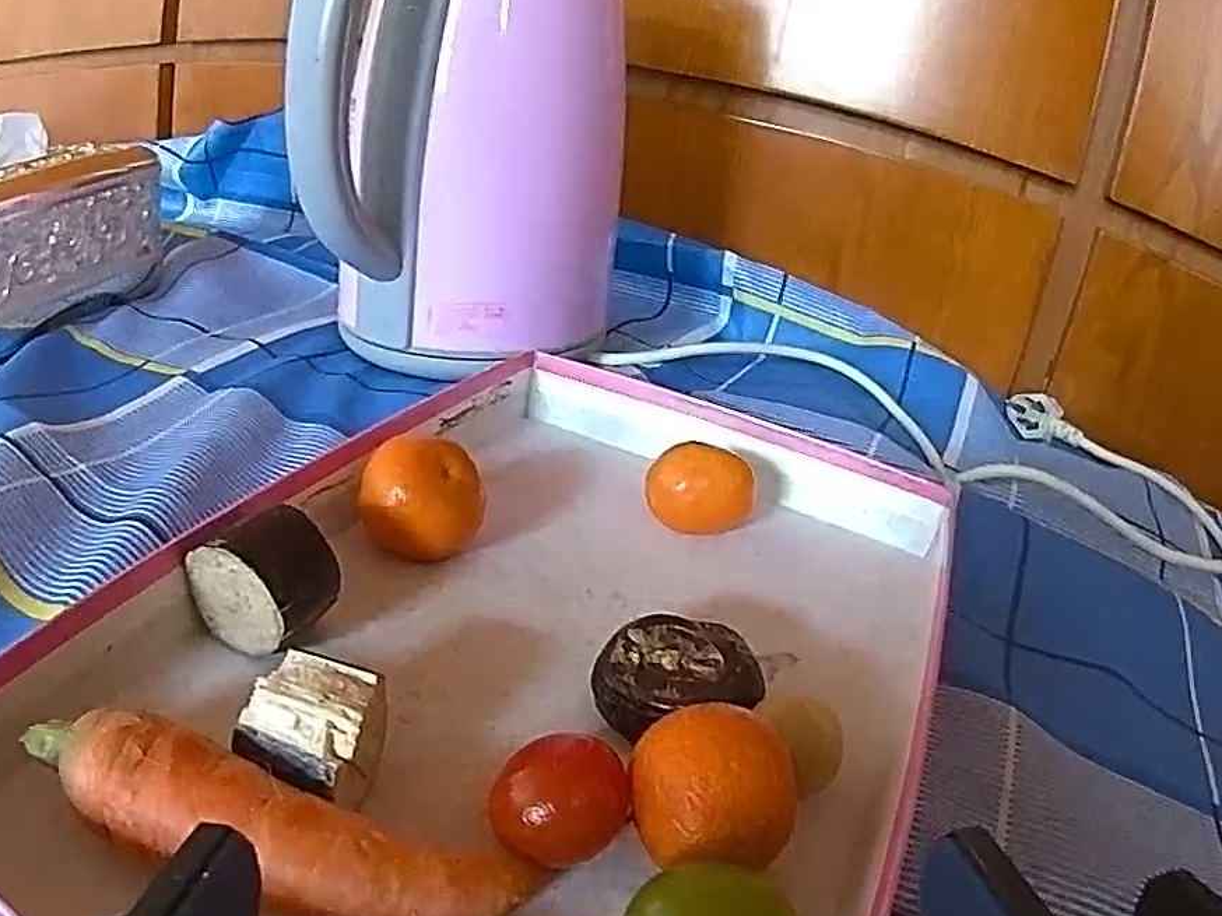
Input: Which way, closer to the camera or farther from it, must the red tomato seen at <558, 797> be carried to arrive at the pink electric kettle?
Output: farther
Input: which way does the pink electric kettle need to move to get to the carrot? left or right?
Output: left
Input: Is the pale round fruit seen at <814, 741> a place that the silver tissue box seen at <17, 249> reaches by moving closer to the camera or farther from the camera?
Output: closer
